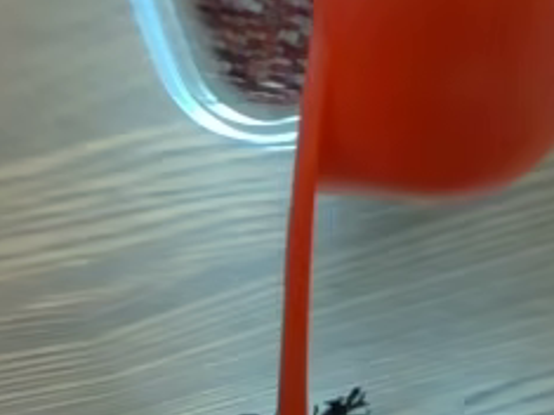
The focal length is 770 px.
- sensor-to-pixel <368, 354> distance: 368 mm
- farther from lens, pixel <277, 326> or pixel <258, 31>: pixel <277, 326>
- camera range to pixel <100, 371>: 385 mm
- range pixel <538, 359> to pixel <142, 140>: 213 mm
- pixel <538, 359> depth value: 359 mm
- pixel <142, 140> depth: 357 mm
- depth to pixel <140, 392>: 386 mm
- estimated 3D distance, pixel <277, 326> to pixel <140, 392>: 78 mm
